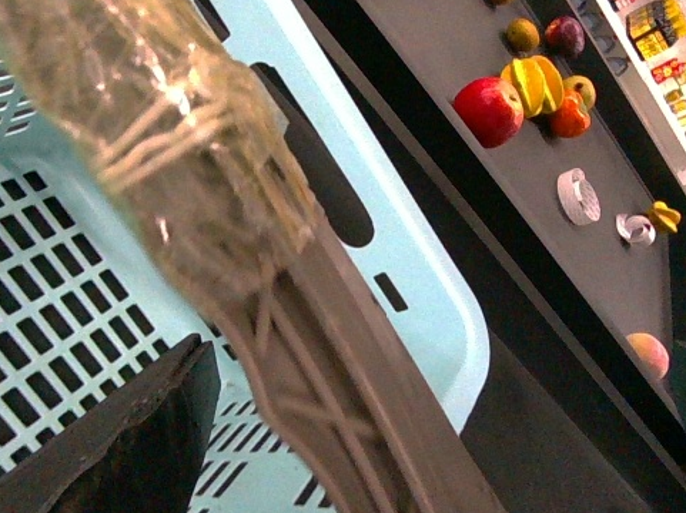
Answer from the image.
The gripper must shift which way to line up with the basket seen at 52,307, left or right? left
Forward distance along the approach axis, fingertips to the basket seen at 52,307? In mm, please. No need to be exact. 185 mm
